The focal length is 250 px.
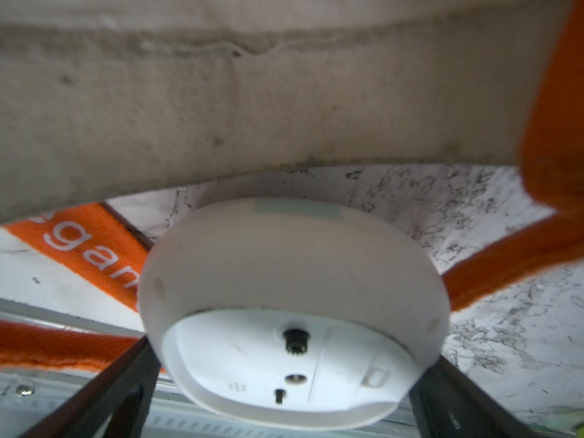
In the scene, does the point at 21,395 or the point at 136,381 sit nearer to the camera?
the point at 136,381

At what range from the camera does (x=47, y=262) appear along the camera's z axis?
10.1cm

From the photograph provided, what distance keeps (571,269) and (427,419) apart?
0.111 metres

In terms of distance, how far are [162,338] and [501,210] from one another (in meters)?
0.133

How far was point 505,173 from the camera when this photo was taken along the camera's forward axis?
9.5 centimetres

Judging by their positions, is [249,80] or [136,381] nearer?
[249,80]

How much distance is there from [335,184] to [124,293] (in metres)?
0.098

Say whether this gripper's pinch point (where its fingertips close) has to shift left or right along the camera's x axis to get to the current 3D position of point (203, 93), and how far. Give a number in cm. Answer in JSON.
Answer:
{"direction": "left", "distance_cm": 1.9}

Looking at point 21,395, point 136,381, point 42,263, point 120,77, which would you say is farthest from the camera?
point 21,395

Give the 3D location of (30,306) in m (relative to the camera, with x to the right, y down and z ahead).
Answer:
(-0.128, 0.040, 0.116)

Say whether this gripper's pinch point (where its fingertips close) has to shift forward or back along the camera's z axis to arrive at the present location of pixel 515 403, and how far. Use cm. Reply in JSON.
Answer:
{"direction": "forward", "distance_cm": 12.8}

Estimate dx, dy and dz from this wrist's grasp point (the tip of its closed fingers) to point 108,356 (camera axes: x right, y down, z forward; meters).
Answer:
(-0.073, 0.003, 0.003)

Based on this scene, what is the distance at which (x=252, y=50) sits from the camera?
56 mm

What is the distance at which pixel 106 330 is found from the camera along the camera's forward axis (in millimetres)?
130

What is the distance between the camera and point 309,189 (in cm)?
9.1

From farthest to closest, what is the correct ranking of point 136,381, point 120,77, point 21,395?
point 21,395
point 136,381
point 120,77

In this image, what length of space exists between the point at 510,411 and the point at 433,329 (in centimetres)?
26.7

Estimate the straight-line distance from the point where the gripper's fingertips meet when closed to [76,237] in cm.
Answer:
8.7

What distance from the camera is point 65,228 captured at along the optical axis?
83 mm

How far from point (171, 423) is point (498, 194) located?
0.271m

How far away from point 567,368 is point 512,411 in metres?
0.076

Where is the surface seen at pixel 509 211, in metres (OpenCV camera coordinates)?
(0.091, -0.003, 0.105)

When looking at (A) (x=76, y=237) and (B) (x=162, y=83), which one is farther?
(A) (x=76, y=237)

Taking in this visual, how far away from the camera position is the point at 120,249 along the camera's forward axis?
9.1 centimetres

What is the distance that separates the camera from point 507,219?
0.108 meters

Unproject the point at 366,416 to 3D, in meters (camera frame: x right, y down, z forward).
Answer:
(0.028, 0.069, 0.094)

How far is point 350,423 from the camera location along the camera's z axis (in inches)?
3.76
